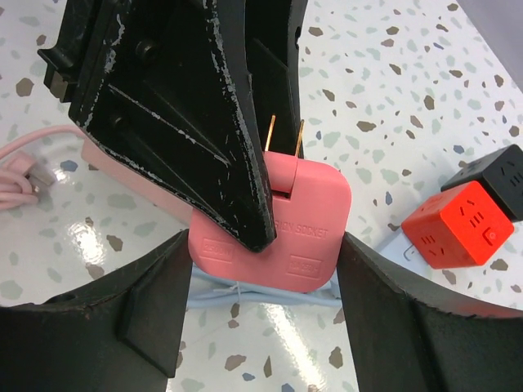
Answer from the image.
- How far forward is the black cube socket at (498,171), measured from the fingertips along where the gripper points? [m] Return JSON.
- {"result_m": 0.14}
- left/right distance from the fingertips to the red cube socket at (458,228)
[m] Return JSON. Use signs: + is right.
- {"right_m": 0.17}
- How much reach is still needed along the approach axis to get level with the red cube socket at (458,228)? [m] Return JSON.
- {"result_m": 0.08}
- If I wanted my jaws lined up with the black cube socket at (498,171), how far would I slide sideways? [m] Return JSON. Positive means right.
- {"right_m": 0.22}
